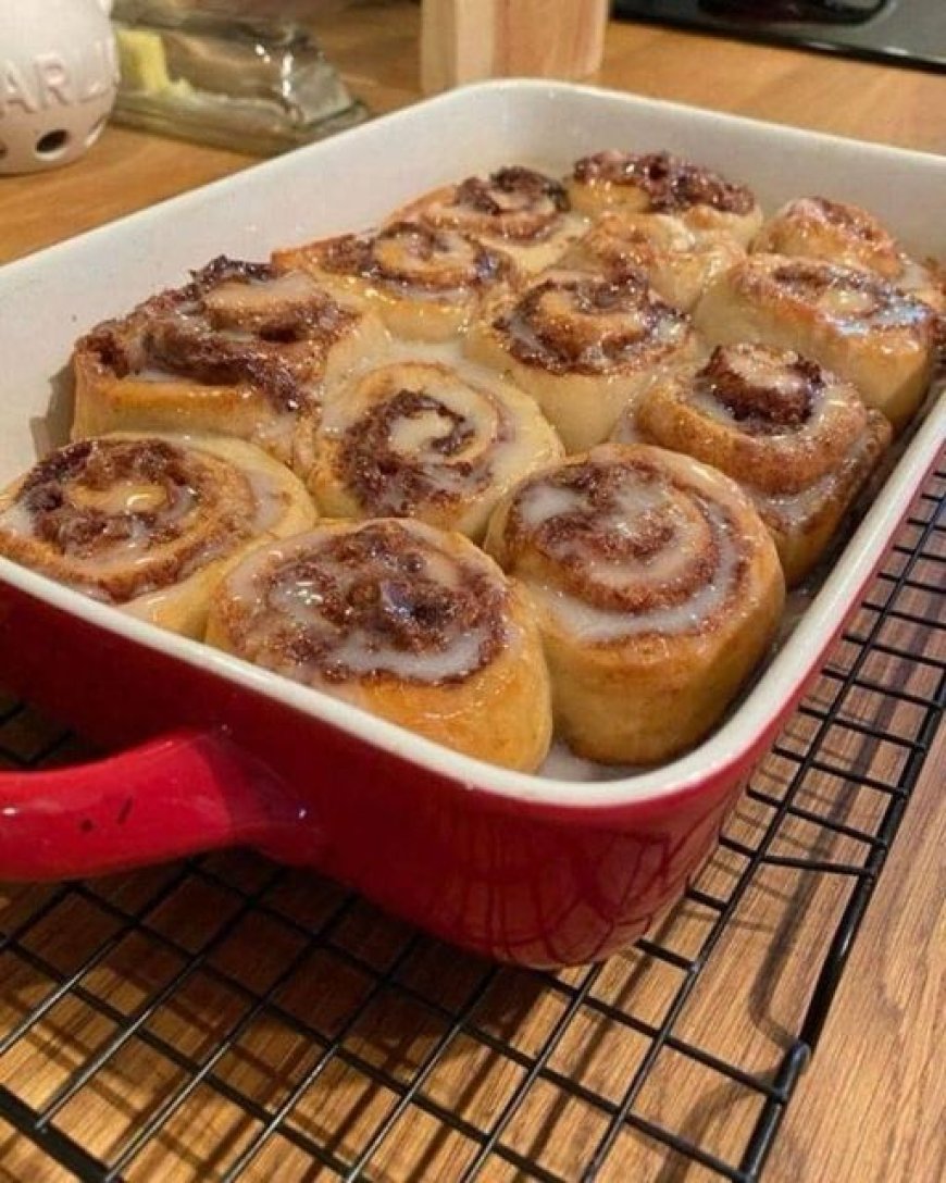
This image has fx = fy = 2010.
- longest side of the cinnamon roll at [396, 632] (inches): 2.8
